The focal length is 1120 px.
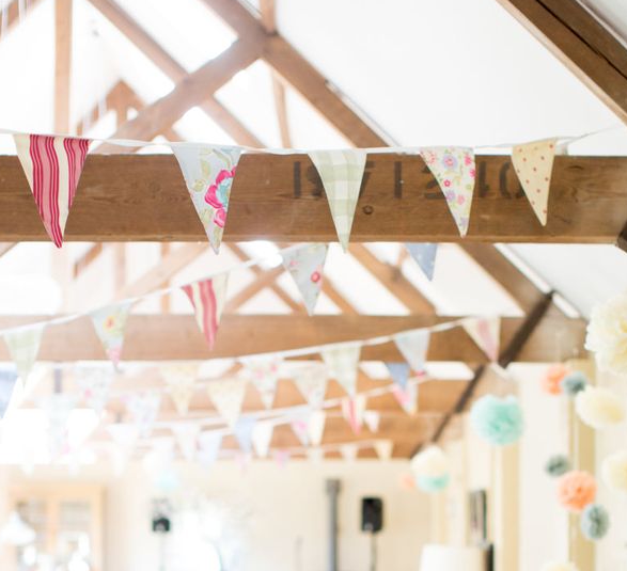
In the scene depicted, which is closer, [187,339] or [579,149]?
[579,149]

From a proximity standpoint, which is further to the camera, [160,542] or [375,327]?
[160,542]

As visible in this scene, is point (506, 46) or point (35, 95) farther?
point (35, 95)

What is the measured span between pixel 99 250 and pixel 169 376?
17.8 ft

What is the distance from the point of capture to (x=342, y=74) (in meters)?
5.99

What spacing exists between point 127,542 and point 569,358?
9173 millimetres

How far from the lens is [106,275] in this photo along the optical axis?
1217cm

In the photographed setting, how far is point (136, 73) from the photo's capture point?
8660 millimetres

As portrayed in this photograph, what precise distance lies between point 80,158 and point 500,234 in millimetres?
1410

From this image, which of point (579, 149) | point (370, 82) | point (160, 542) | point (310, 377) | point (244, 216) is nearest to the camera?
point (244, 216)

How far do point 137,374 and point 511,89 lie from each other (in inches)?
199

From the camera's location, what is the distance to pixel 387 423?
12.3 metres

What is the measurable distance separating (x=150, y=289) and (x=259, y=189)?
17.3 feet

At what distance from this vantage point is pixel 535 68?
170 inches

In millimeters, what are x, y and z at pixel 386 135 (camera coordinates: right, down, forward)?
(417, -865, 6446)

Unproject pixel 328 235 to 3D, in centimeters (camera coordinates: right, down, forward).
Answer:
(5, -17, 379)

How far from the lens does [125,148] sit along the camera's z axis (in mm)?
6954

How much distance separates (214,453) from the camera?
9.89m

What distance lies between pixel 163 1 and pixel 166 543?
29.5 feet

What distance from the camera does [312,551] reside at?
1446cm

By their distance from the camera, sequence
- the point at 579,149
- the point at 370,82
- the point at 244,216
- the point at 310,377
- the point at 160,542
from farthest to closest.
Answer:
the point at 160,542, the point at 310,377, the point at 370,82, the point at 579,149, the point at 244,216

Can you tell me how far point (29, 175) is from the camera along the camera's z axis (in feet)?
11.4

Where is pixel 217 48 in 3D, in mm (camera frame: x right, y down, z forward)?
(-600, -1480, 7030)
